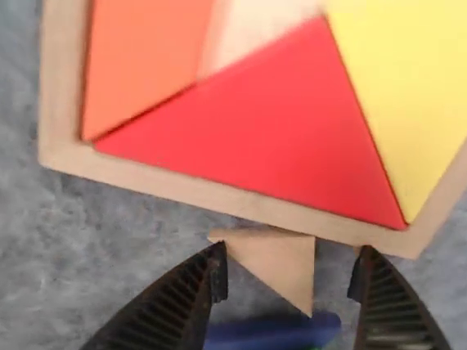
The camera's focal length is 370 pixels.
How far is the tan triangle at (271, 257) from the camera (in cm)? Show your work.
Actual size ≈ 2.0 cm
Opposite edges: (257, 277), (292, 231)
Size in pixels = √((292 - 257)² + (277 - 231)²) = 58 px
Distance = focal length · actual size / size in pixels = 370 · 2.0 / 58 = 12.8 cm
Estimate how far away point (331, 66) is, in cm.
9.2
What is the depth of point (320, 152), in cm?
10.4
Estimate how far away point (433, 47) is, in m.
0.092
